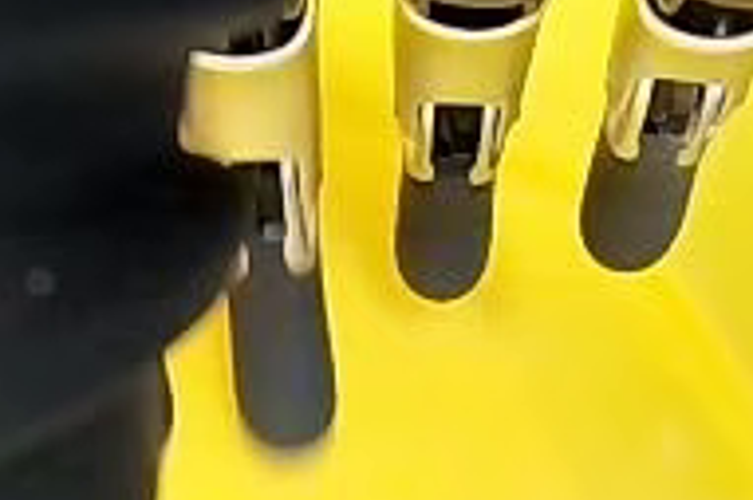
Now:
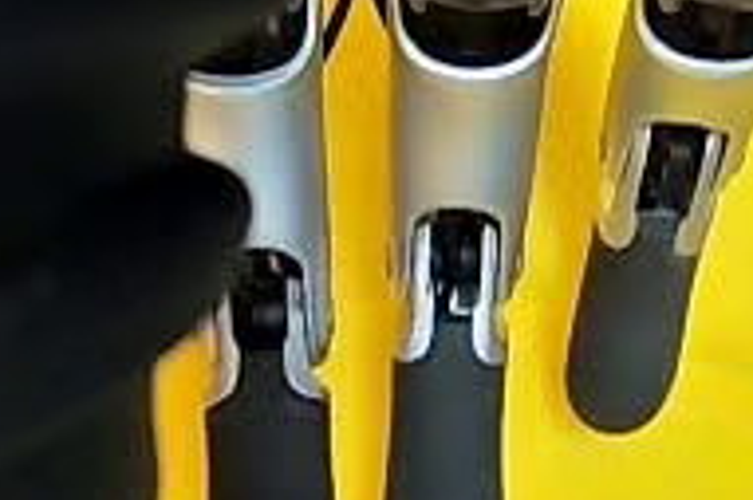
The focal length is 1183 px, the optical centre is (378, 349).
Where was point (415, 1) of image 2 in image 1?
on the gripper
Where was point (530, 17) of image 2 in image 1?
on the gripper
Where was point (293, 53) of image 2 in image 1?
on the gripper
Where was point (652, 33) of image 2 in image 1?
on the gripper
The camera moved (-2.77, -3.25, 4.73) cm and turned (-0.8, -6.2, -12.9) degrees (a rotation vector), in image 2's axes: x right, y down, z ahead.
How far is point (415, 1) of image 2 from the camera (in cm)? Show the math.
Match in image 1: it moves with the camera, so can't triangulate
Depth ≈ 11.7 cm
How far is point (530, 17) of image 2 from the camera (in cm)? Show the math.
Match in image 1: it moves with the camera, so can't triangulate
Depth ≈ 11.9 cm
